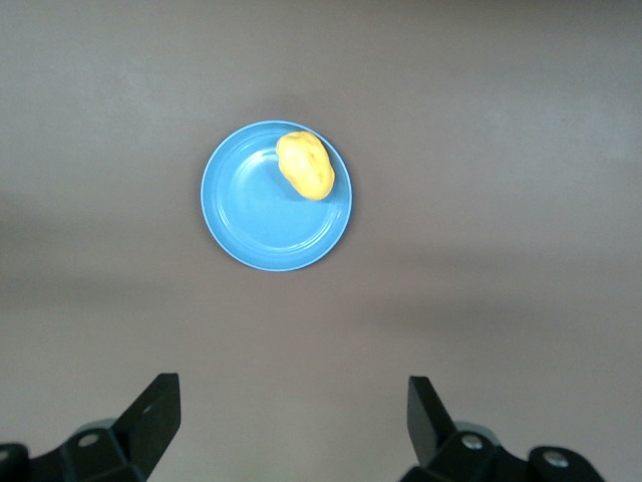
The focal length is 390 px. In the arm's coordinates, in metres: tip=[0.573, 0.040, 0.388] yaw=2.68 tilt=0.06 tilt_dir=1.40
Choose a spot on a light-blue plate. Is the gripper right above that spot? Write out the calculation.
Light-blue plate: at (271, 228)
Where the gripper would land: (307, 237)
Error right in the picture: about -0.050 m
Error up in the picture: about 0.013 m
Picture right, in the arm's axes = (cos(yaw), sin(yaw)) = (cos(2.68), sin(2.68)) = (-0.895, 0.445)
Picture up, in the arm's axes = (-sin(yaw), cos(yaw)) = (-0.445, -0.895)
Move = error right * picture right + error up * picture up = -0.050 * (-0.895, 0.445) + 0.013 * (-0.445, -0.895) = (0.039, -0.034) m
Target = tip + move = (0.573, 0.040) + (0.039, -0.034) = (0.612, 0.006) m
Distance to move = sqrt(0.039^2 + (-0.034)^2) = 0.052 m
Lined up (within 0.02 m)? 0.052 >= 0.02, so no
